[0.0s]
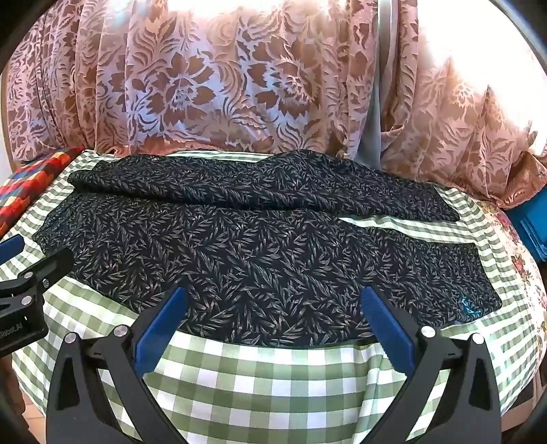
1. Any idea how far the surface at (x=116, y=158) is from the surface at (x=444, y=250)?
78.0cm
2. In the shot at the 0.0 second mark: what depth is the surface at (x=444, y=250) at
27.6cm
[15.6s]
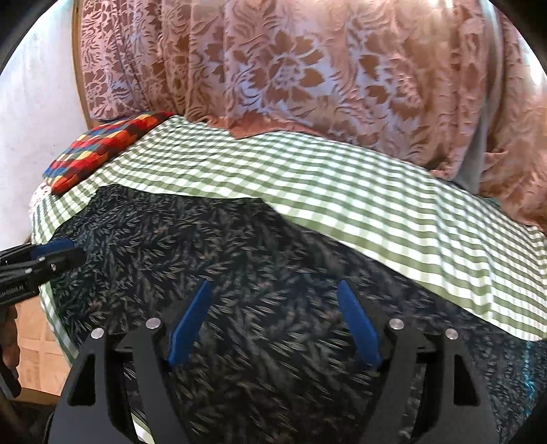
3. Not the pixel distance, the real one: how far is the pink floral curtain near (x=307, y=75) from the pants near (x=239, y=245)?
38.7cm
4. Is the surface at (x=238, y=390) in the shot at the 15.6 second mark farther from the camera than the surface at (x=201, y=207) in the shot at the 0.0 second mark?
No
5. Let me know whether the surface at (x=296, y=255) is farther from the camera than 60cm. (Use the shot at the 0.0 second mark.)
No
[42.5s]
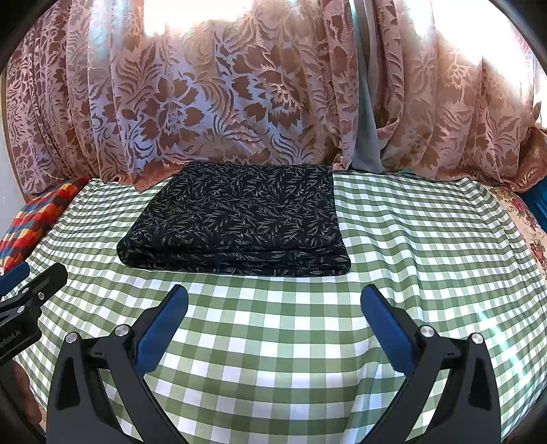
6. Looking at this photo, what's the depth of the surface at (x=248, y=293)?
21.7cm
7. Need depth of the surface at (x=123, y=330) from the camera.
6.1cm
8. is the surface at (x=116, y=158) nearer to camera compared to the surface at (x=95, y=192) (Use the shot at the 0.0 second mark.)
No
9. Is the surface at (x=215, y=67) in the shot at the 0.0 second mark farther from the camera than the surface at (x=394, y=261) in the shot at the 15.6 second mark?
Yes
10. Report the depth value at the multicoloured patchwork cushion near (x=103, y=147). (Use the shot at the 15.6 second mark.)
39.7cm
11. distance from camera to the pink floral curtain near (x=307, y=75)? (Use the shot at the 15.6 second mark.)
35.7cm
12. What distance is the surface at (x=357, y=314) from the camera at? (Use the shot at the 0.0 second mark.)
18.5cm
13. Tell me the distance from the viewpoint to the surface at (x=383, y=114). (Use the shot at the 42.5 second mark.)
32.2cm
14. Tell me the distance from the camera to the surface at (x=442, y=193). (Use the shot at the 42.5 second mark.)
36.2cm
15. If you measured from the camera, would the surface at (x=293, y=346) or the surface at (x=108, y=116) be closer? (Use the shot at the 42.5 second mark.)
The surface at (x=293, y=346)
